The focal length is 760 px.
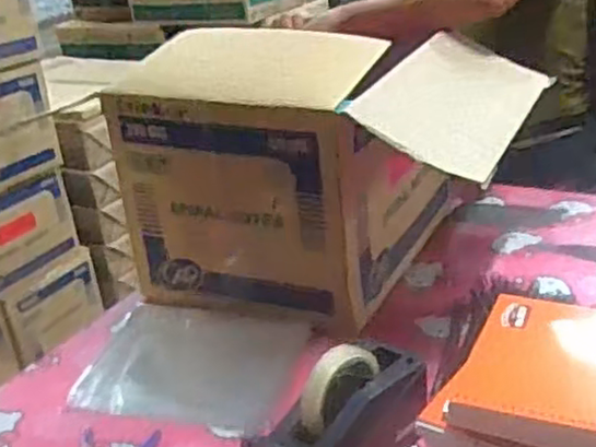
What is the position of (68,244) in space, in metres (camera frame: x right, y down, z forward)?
(-0.726, 0.068, 2.429)

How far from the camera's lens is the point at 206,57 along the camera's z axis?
1.034 meters

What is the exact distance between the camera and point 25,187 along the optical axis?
225.1 cm

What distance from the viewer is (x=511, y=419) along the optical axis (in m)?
0.495

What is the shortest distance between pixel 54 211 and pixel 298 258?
1589 mm

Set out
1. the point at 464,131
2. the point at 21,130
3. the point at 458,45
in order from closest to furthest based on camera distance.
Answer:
the point at 464,131, the point at 458,45, the point at 21,130

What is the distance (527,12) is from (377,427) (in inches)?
33.78

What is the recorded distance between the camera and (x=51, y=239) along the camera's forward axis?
2374 mm

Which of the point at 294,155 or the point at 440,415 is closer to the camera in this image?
the point at 440,415

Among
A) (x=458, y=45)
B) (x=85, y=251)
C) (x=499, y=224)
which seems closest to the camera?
(x=458, y=45)

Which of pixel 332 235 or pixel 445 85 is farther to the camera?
pixel 445 85

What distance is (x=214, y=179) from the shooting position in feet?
3.196

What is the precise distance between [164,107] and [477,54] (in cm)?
48.9

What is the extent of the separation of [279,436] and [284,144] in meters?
0.360

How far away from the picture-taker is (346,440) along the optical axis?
695 millimetres

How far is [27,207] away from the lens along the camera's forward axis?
7.427 feet

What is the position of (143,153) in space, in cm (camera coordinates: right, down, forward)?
(-19.5, -8.7, 97.8)

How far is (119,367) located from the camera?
965 mm

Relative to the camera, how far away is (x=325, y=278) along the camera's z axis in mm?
952

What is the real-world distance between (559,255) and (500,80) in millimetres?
279

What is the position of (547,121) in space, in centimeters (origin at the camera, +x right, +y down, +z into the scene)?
(44.2, -17.9, 134.8)

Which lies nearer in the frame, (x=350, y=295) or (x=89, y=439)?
(x=89, y=439)

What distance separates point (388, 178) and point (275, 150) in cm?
17.1
